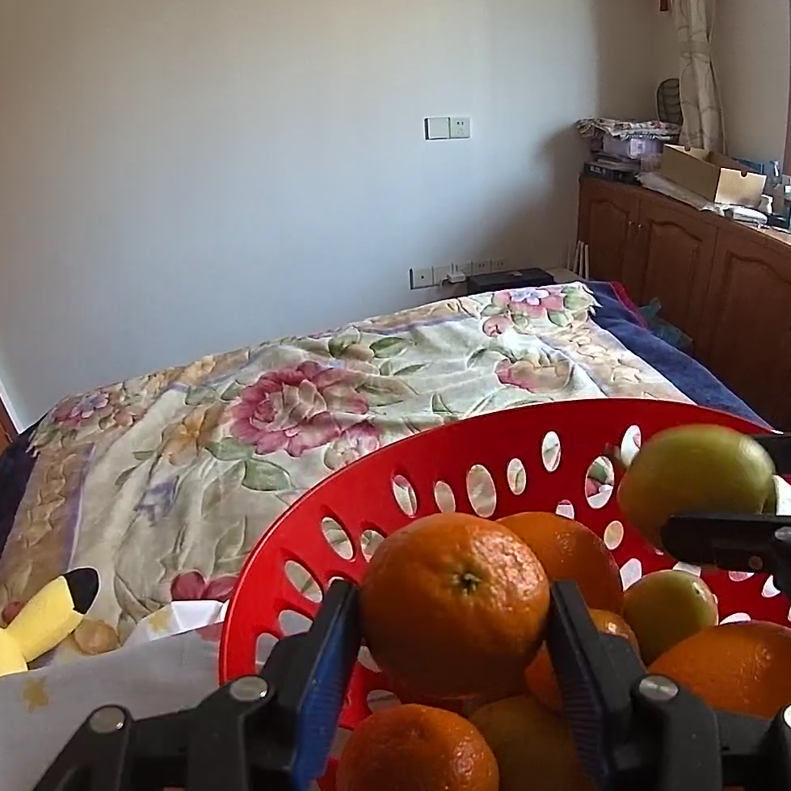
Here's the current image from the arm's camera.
<question>The large orange located at x=452, y=587 or the green fruit located at x=686, y=467: which one is farther away from the camera?</question>
<answer>green fruit</answer>
<question>How much is the width of the large orange located at x=452, y=587? Measure in centimeters. Leave out the unit.</question>
<answer>4.2</answer>
<question>Distance of the green fruit located at x=686, y=467 relative to the large orange located at x=452, y=587? Measure in centimeters. Leave out the unit.</question>
<answer>11.5</answer>
